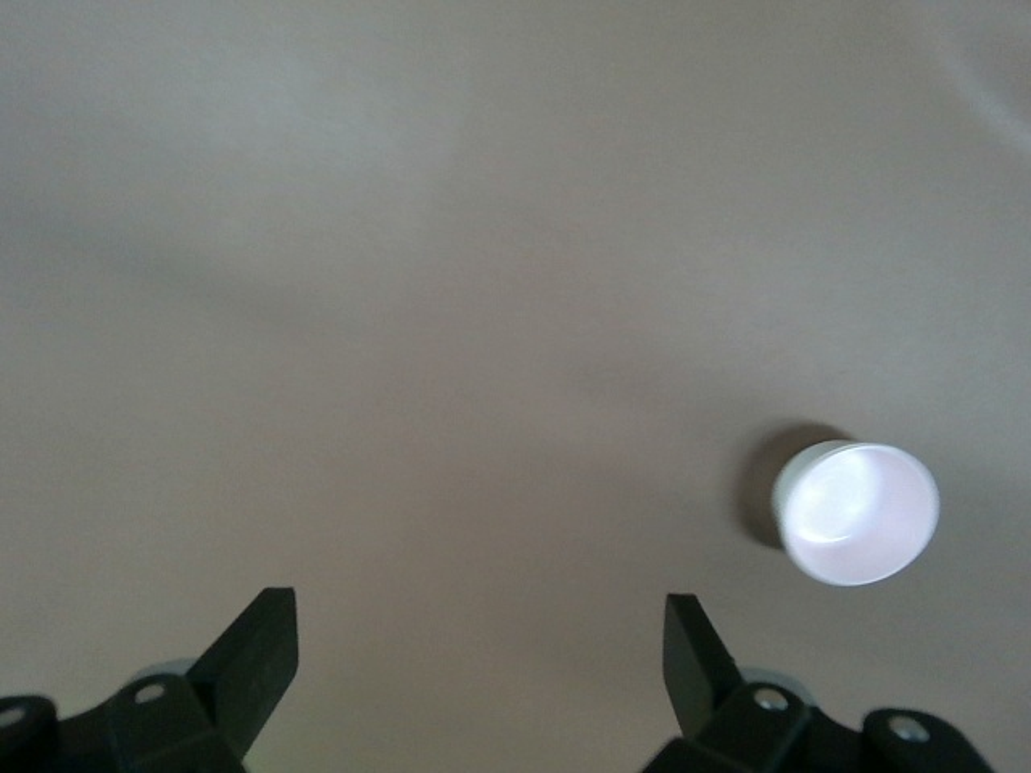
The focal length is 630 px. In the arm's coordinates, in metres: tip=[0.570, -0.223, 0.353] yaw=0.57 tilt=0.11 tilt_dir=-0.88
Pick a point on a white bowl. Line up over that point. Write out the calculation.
White bowl: at (854, 503)
Going straight down, the gripper lands at: (502, 385)
Gap right in the picture: about 0.287 m
Gap up in the picture: about -0.099 m
Picture right, in the arm's axes = (cos(yaw), sin(yaw)) = (cos(0.57), sin(0.57)) = (0.842, 0.540)
Picture up, in the arm's axes = (-sin(yaw), cos(yaw)) = (-0.540, 0.842)
Move = gap right * picture right + gap up * picture up = 0.287 * (0.842, 0.540) + (-0.099) * (-0.540, 0.842) = (0.295, 0.072) m
Goal = tip + move = (0.570, -0.223) + (0.295, 0.072) = (0.865, -0.151) m
Length of the move = sqrt(0.295^2 + 0.072^2) = 0.304 m
Lined up already (within 0.02 m)? 0.304 >= 0.02, so no
